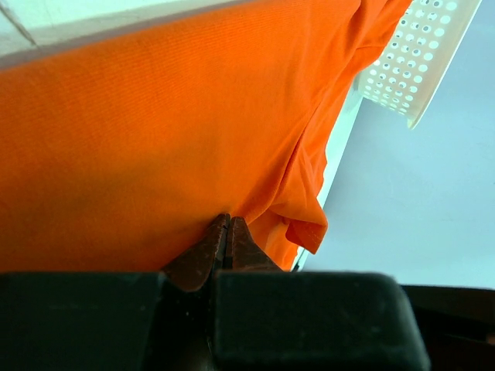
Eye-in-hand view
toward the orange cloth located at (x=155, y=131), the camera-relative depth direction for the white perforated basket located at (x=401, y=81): closer
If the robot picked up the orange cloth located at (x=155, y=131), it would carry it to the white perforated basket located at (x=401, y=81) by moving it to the right in the frame.
